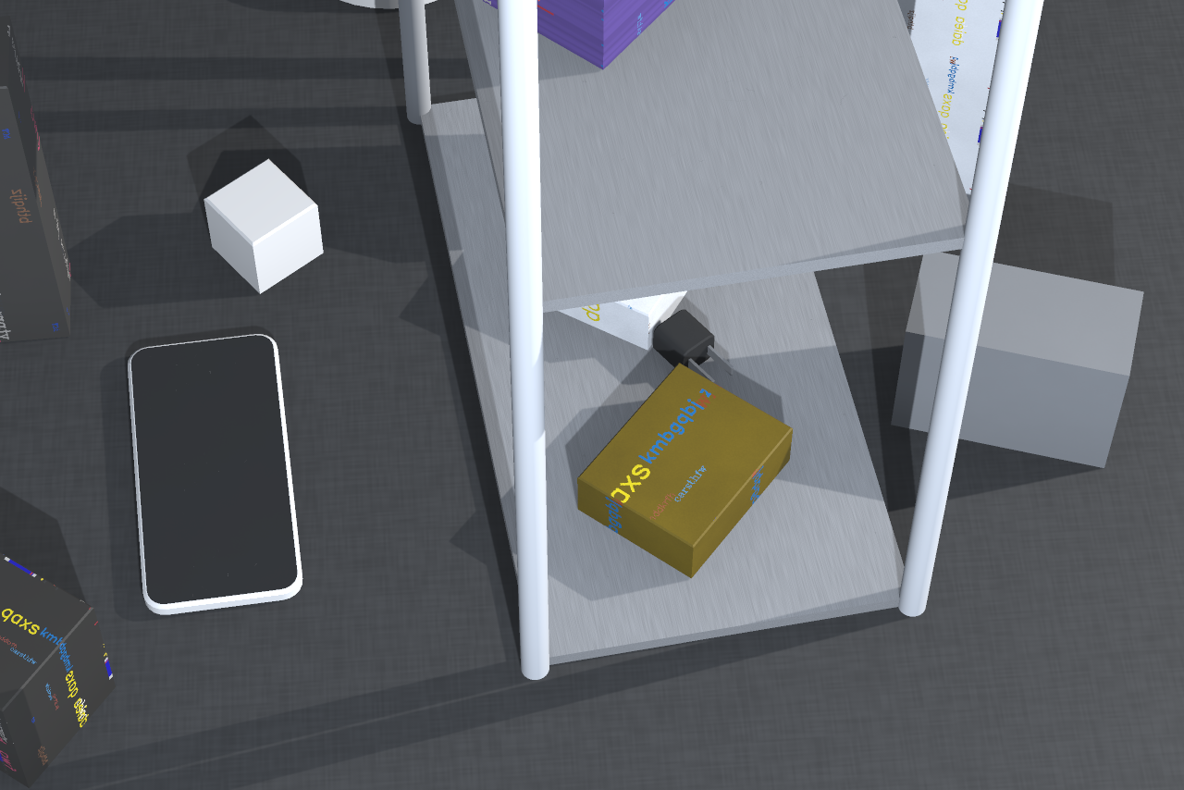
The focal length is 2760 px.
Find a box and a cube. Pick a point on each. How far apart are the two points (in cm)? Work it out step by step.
Box: at (684, 469), depth ≈ 130.9 cm
Cube: at (264, 226), depth ≈ 138.8 cm
Gap in the image plane ≈ 24.1 cm
Depth gap = 138.8 - 130.9 = 7.9 cm
Straight-line distance = √(gap in the image plane² + depth gap²) = √(24.1² + 7.9²) = 25.4 cm
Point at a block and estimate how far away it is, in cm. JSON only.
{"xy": [1026, 360], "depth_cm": 130.0}
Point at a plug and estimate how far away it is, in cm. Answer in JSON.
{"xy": [687, 343], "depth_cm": 136.4}
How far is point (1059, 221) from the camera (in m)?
1.44
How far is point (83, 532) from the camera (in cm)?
132.9
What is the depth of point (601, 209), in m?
1.09
